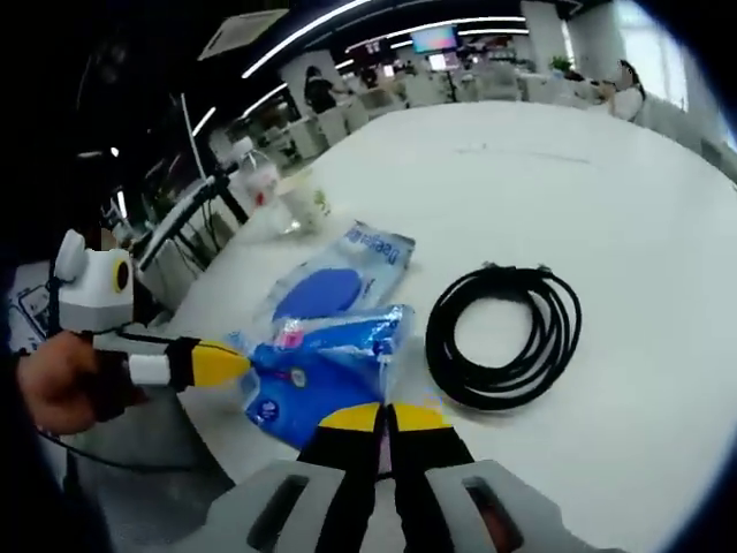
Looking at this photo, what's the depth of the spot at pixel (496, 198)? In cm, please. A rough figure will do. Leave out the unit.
27
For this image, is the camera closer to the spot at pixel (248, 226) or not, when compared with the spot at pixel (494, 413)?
No.
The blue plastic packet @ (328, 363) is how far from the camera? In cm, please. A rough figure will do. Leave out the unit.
13
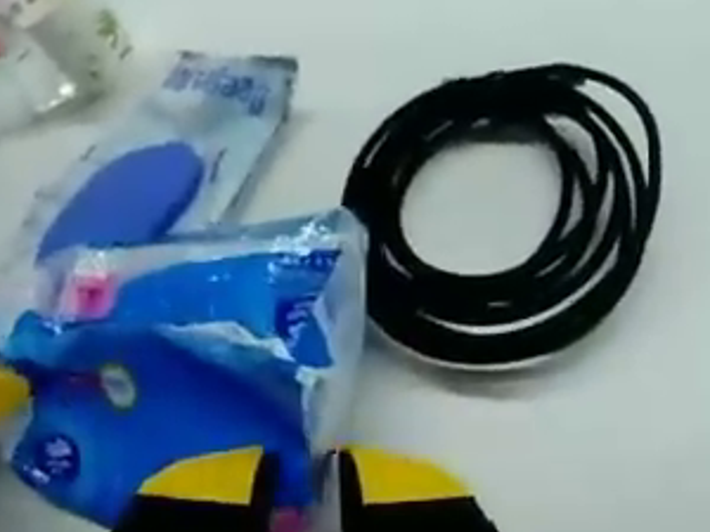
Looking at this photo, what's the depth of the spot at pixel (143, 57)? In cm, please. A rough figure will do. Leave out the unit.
33
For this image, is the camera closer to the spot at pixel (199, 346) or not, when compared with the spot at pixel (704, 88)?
Yes.
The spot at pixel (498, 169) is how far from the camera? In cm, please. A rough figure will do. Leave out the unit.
18
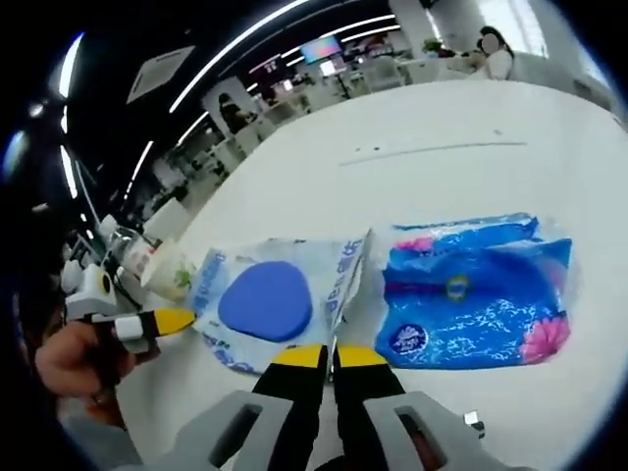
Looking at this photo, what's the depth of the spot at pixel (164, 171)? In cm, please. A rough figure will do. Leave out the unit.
362
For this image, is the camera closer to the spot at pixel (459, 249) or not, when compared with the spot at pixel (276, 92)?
Yes.
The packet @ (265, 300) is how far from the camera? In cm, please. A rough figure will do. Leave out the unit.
17
